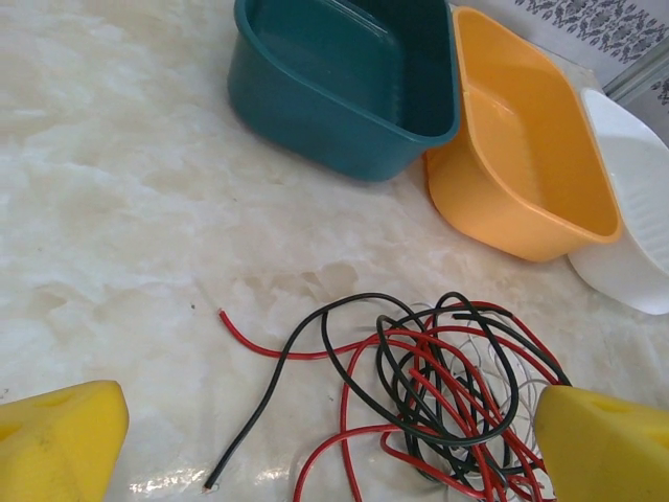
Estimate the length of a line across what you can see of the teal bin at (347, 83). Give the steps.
Actual size ≈ 16.5 cm
Opposite edges: (228, 90), (458, 90)
Apparent size = 458 − 228 = 230 px
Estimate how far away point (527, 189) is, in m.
0.41
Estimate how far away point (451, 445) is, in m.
0.18
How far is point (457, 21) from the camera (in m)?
0.36
